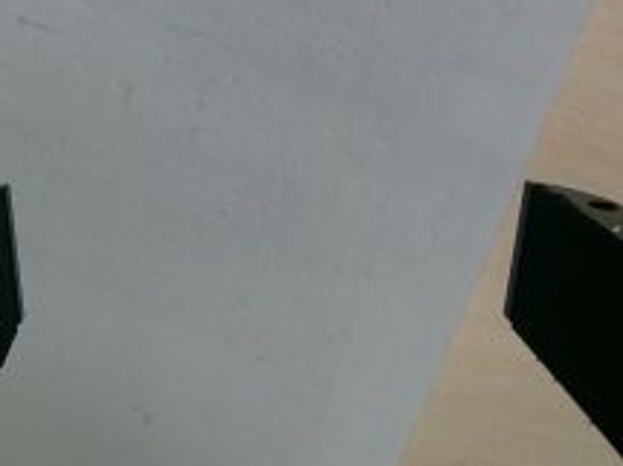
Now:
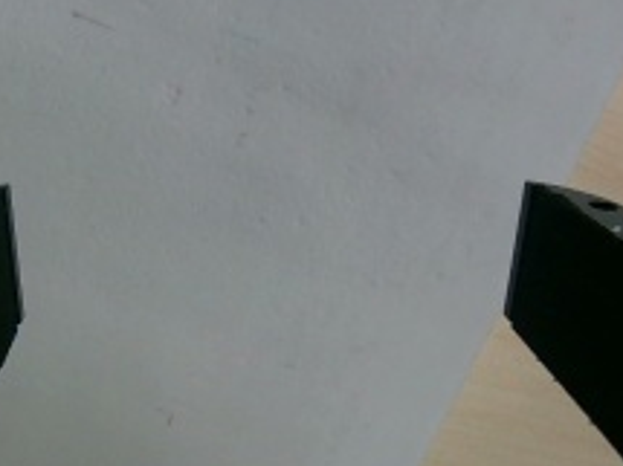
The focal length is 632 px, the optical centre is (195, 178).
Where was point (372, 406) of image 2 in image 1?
[348, 395]
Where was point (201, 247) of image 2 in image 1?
[163, 244]
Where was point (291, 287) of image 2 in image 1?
[256, 280]
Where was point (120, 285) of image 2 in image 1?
[86, 286]
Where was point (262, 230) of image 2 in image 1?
[222, 223]
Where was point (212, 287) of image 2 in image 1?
[178, 284]
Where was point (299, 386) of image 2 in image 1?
[273, 378]
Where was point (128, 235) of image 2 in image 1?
[91, 236]
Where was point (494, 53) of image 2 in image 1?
[442, 31]
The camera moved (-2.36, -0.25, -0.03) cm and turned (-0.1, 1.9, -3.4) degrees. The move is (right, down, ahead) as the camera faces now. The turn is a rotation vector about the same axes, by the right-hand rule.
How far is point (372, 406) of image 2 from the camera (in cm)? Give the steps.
Same point in image 1: (348, 395)
Lens distortion: small
Corrected for the turn = (348, 395) rotated by (0.1, -1.9, 3.4) degrees = (313, 400)
Shift in x = 313 - 372 = -59 px
Pixels from centre = 313 - 195 = 118 px
Depth = (focal length * move right - pixels from centre * move ahead) / shift = (632 * (-2.36) - 118 * (-0.03)) / (-59) = (-1491.52 - (-3.54)) / (-59) = -1487.98 / (-59) = 25.2 cm
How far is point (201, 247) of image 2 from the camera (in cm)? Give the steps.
Same point in image 1: (163, 244)
Lens distortion: small
Corrected for the turn = (163, 244) rotated by (0.1, -1.9, 3.4) degrees = (138, 240)
Shift in x = 138 - 201 = -63 px
Pixels from centre = 138 - 195 = -57 px
Depth = (focal length * move right - pixels from centre * move ahead) / shift = (632 * (-2.36) - (-57) * (-0.03)) / (-63) = (-1491.52 - 1.71) / (-63) = -1493.23 / (-63) = 23.7 cm
